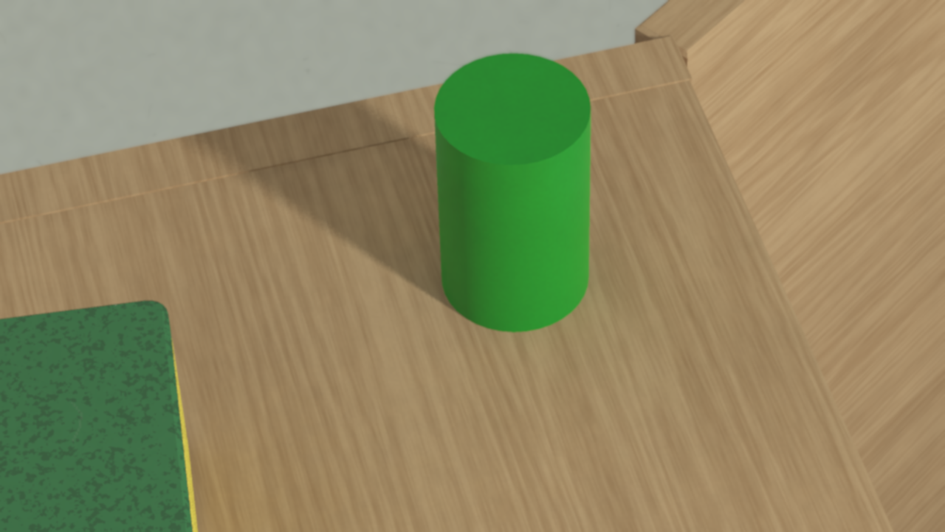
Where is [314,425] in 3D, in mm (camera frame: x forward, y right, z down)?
(547, -29, 29)

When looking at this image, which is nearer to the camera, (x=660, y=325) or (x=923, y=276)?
(x=660, y=325)

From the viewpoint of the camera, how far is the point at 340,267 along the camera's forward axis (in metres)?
0.573

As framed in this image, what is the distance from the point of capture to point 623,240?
0.576m

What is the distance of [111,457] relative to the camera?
1.618 feet

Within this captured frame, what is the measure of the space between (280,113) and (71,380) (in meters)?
1.805

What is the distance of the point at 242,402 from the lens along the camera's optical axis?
552mm

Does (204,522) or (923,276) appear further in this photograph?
(923,276)

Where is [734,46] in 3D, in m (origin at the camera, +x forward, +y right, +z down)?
(0.625, 0.055, -0.046)

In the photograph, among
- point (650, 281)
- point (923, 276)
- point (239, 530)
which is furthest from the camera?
point (923, 276)

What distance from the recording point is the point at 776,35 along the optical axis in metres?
0.638

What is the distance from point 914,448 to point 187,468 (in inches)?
14.97

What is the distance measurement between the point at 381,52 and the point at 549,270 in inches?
71.03

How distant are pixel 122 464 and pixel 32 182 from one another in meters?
0.113

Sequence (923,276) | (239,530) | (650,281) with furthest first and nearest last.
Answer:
(923,276) → (650,281) → (239,530)

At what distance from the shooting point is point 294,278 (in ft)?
1.876

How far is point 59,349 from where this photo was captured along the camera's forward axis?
50.9 centimetres

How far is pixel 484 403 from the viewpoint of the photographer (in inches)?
21.66

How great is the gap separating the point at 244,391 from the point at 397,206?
2.13 inches

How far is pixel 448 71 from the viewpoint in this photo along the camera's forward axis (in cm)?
232.9

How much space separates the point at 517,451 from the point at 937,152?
24.1 cm

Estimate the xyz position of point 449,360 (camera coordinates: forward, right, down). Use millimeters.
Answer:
(557, -4, 18)
